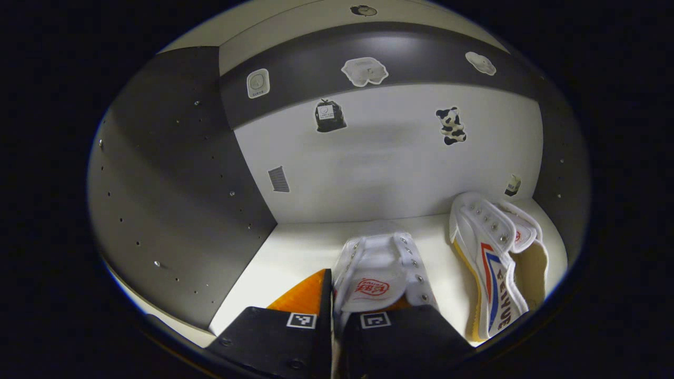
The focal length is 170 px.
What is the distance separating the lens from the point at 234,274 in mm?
183

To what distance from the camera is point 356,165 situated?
21.0cm

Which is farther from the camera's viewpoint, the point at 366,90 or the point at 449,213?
the point at 449,213

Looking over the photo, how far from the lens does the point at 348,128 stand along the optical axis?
7.28 inches

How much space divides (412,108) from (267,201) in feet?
0.89

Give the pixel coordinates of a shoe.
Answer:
(380, 270)

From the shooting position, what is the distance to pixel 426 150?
7.03 inches

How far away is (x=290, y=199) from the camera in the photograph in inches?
10.39

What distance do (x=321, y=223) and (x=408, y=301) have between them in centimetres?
21.5

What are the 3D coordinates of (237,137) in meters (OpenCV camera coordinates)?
(-0.152, -0.095, 0.216)

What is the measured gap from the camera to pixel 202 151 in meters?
0.16

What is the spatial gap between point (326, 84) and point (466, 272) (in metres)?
0.29

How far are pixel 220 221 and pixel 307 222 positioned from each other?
0.484 ft

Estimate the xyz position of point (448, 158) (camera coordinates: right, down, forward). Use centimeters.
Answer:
(14.4, -4.9, 17.6)

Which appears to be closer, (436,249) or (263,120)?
(436,249)

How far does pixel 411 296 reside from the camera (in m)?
0.08

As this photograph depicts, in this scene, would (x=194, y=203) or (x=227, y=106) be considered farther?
(x=227, y=106)

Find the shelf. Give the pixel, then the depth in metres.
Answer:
(295, 252), 0.228 metres

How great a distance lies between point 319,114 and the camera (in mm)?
180
